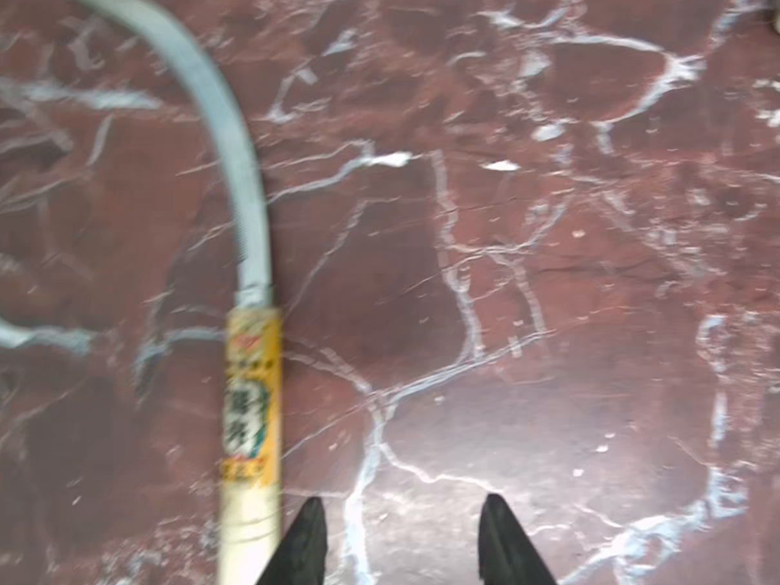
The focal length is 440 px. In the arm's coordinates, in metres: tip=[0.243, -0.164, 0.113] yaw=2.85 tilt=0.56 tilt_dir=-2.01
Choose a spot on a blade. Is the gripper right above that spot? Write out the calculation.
Blade: at (112, 2)
Spot straight below the gripper: (380, 406)
Error right in the picture ≈ -0.124 m
Error up in the picture ≈ 0.174 m
Picture right, in the arm's axes = (cos(yaw), sin(yaw)) = (cos(2.85), sin(2.85)) = (-0.958, 0.287)
Picture up, in the arm's axes = (-sin(yaw), cos(yaw)) = (-0.287, -0.958)
Move = error right * picture right + error up * picture up = -0.124 * (-0.958, 0.287) + 0.174 * (-0.287, -0.958) = (0.069, -0.202) m
Goal = tip + move = (0.243, -0.164) + (0.069, -0.202) = (0.312, -0.366) m
Distance to move = sqrt(0.069^2 + (-0.202)^2) = 0.213 m
Lined up (within 0.02 m)? 0.213 >= 0.02, so no
